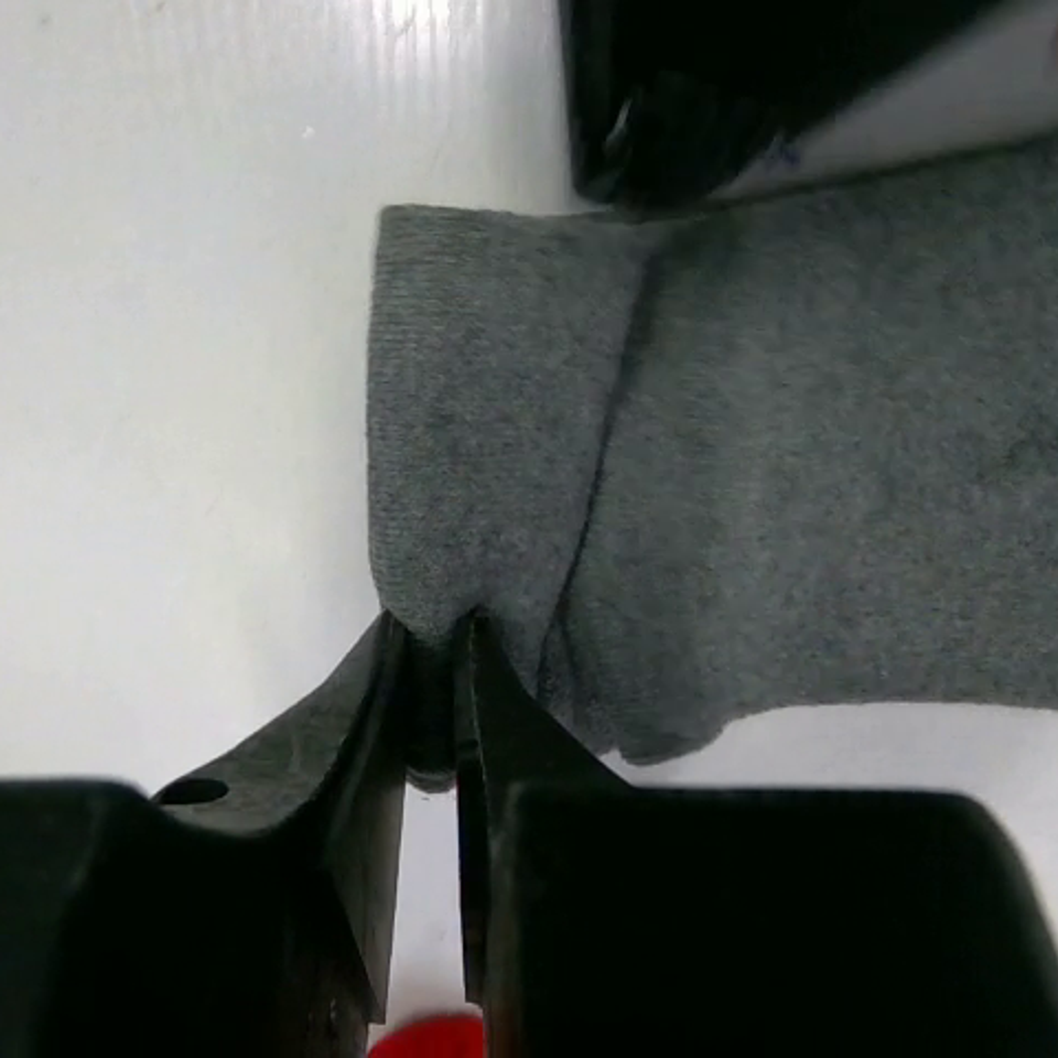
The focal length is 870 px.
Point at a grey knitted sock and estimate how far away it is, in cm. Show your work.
Position in the image: (812, 446)
Endpoints: (748, 206), (796, 702)
Span in pixels = sqrt((796 - 748)^2 + (702 - 206)^2) = 498 px
Real span: about 8.3 cm
Distance from the camera = focal length * real span / span in pixels = 870 * 8.3 / 498 = 14.5 cm
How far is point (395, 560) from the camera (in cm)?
13.7
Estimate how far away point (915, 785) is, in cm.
16.5
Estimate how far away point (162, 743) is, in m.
0.191
